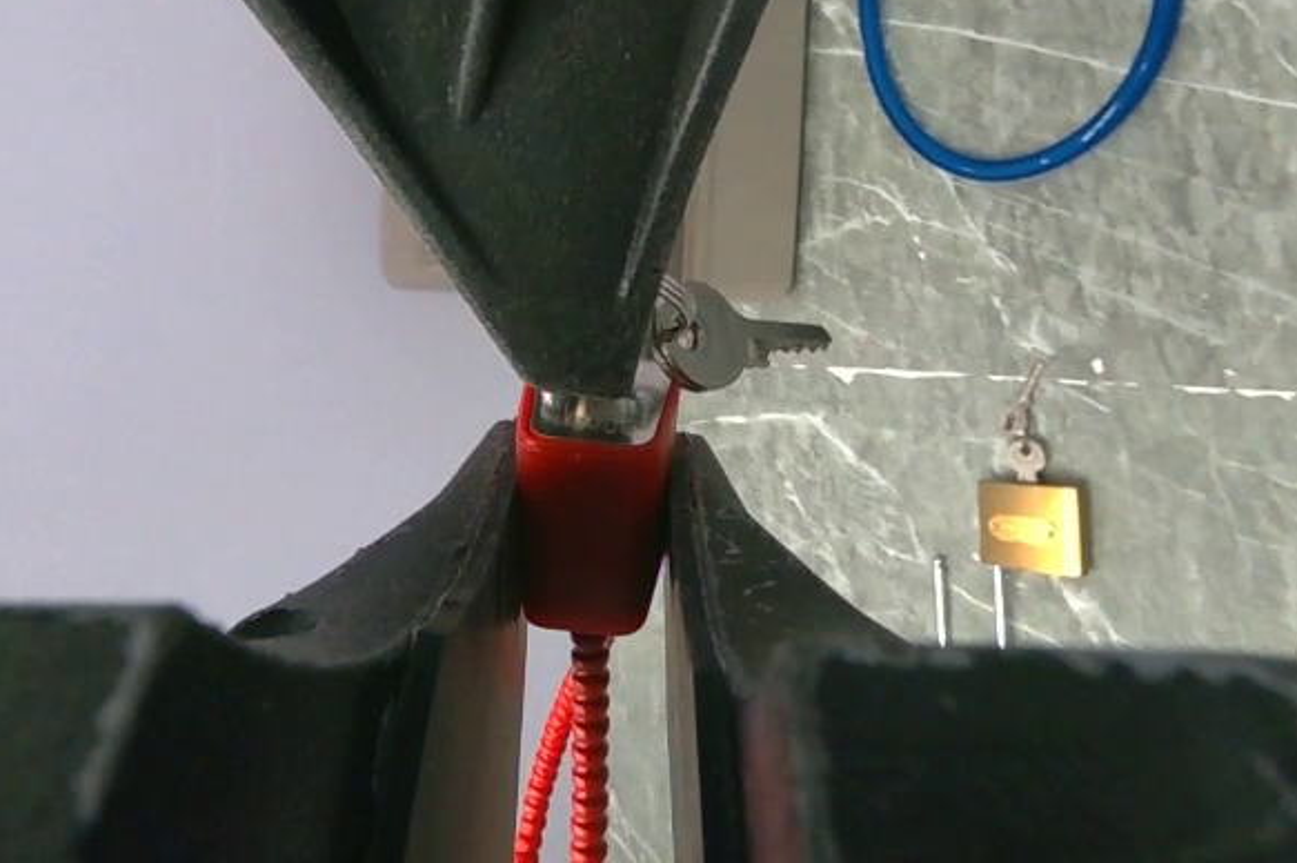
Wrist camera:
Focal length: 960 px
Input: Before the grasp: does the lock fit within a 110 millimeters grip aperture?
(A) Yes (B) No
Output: A
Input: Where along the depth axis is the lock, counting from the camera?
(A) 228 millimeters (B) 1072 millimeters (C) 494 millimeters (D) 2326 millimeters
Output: C
